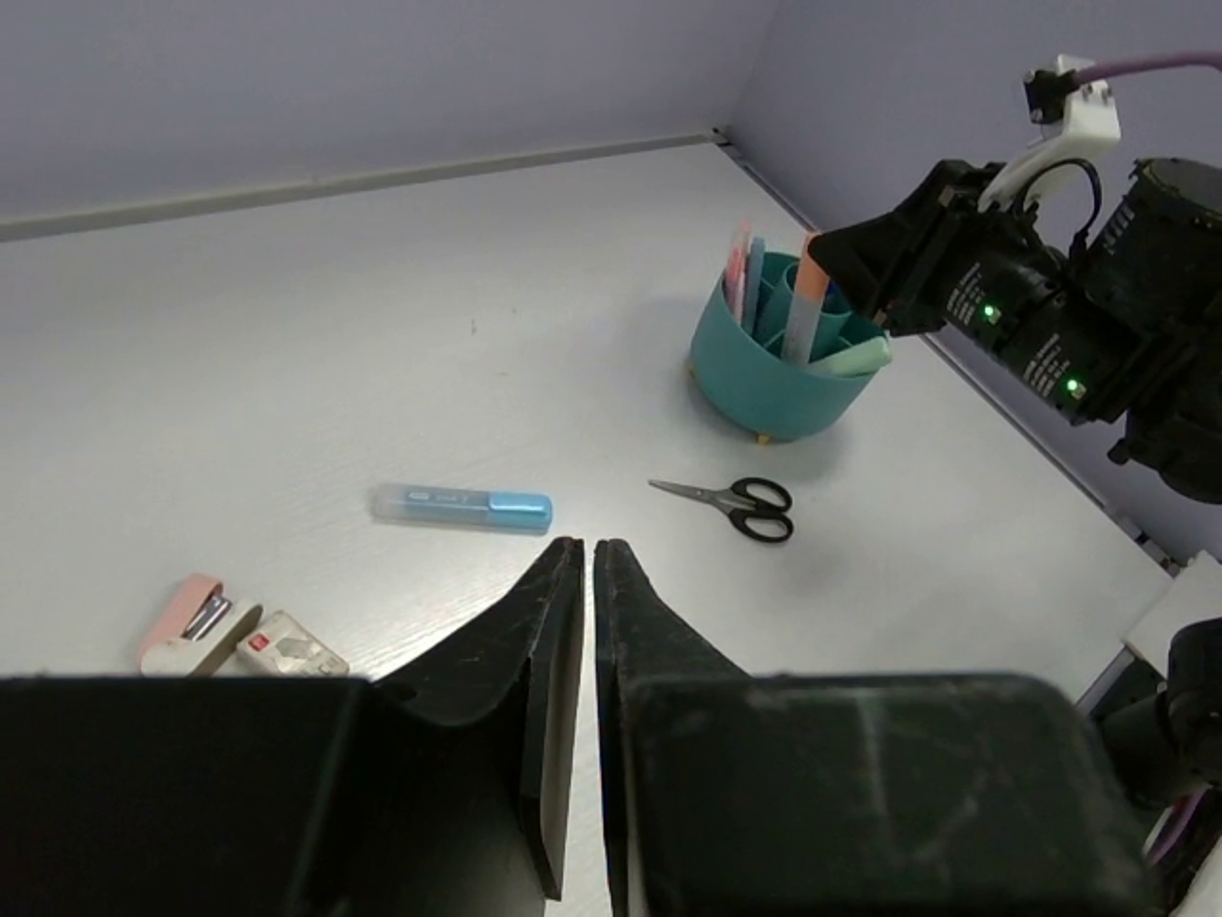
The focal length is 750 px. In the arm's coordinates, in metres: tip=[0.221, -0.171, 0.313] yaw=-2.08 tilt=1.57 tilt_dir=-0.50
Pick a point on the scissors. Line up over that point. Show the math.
Scissors: at (753, 514)
Spot straight below the gripper: (439, 865)
Offset right in the picture ≈ 0.201 m
Offset up in the picture ≈ 0.255 m
Picture right, in the arm's axes = (cos(yaw), sin(yaw)) = (cos(-2.08), sin(-2.08)) = (-0.487, -0.873)
Picture up, in the arm's axes = (-sin(yaw), cos(yaw)) = (0.873, -0.487)
Move = offset right × picture right + offset up × picture up = 0.201 × (-0.487, -0.873) + 0.255 × (0.873, -0.487) = (0.125, -0.300) m
Goal = tip + move = (0.221, -0.171) + (0.125, -0.300) = (0.346, -0.471) m
Length of the move = √(0.125² + (-0.300)²) = 0.325 m
Lined up to begin with (within 0.02 m)? 0.325 ≥ 0.02, so no
